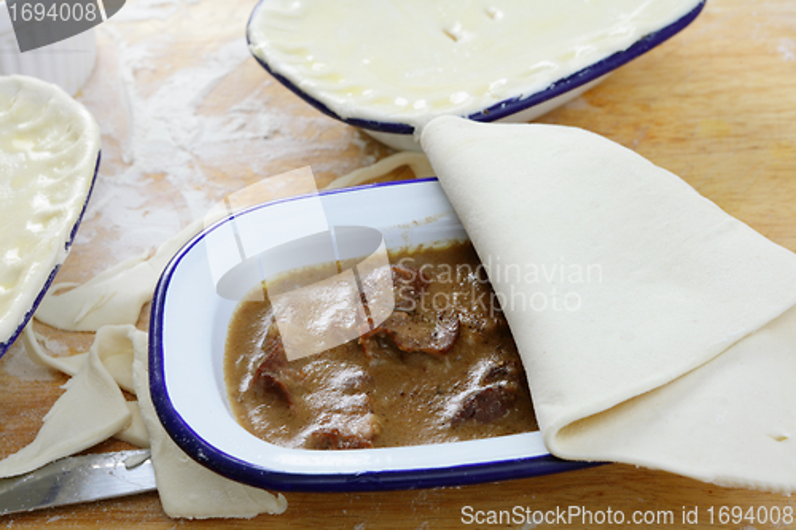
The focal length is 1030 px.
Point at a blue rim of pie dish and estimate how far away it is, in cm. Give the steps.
Location: (322, 478)
Opposite edges: (150, 350), (596, 465)
Apparent span = √((596 − 150)² + (465 − 350)²) = 461 px
Physical span ≈ 16.6 cm
Depth = focal length × physical span / apparent span = 1030 × 16.6 / 461 = 37.1 cm
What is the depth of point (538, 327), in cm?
40.5
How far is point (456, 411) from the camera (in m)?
0.409
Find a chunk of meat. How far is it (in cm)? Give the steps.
Location: (413, 319)
Opposite edges: (392, 268), (432, 354)
Apparent span = √((432 − 392)² + (354 − 268)²) = 95 px
Physical span ≈ 4.0 cm
Depth = focal length × physical span / apparent span = 1030 × 4.0 / 95 = 43.4 cm
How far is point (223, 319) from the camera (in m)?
0.439
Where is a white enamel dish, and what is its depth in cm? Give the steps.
Location: (207, 330)
Opposite edges: (169, 266), (567, 470)
Apparent span = √((567 − 169)² + (470 − 266)²) = 447 px
Physical span ≈ 17.5 cm
Depth = focal length × physical span / apparent span = 1030 × 17.5 / 447 = 40.3 cm
